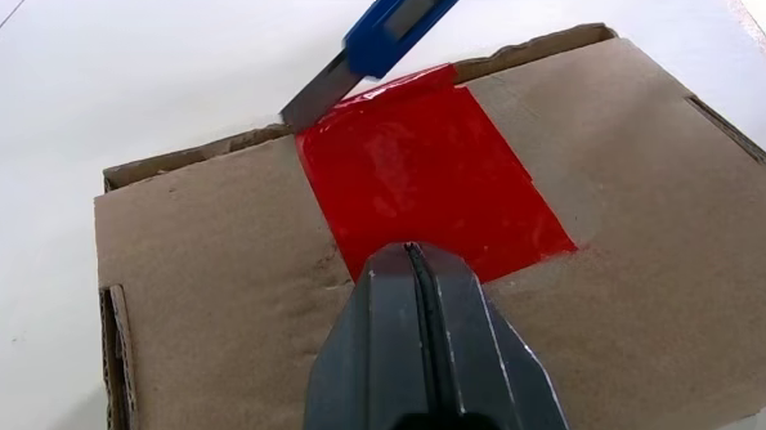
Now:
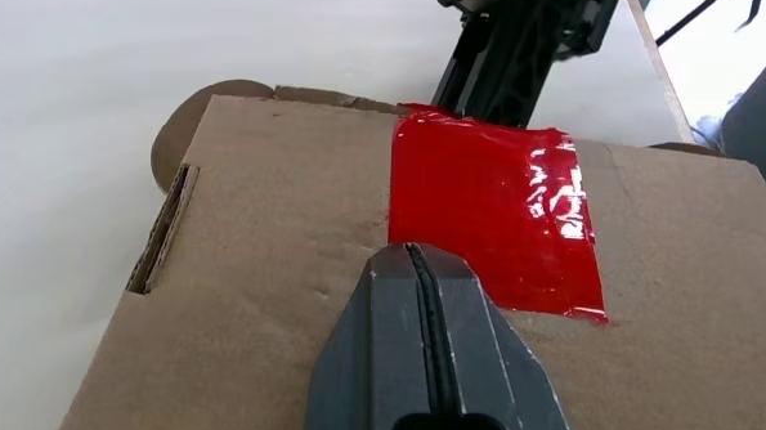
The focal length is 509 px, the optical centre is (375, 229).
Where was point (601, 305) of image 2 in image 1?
moved
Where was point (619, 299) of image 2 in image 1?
moved
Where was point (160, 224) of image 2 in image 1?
on the gripper
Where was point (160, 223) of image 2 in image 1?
on the gripper
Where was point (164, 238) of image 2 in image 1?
on the gripper
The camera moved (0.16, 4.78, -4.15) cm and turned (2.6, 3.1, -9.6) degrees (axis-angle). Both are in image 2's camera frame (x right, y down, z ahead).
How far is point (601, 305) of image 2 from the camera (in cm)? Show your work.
Same point in image 1: it moved, so can't triangulate
Depth: about 10.4 cm
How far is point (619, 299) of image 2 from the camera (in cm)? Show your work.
Same point in image 1: it moved, so can't triangulate
Depth: about 10.6 cm
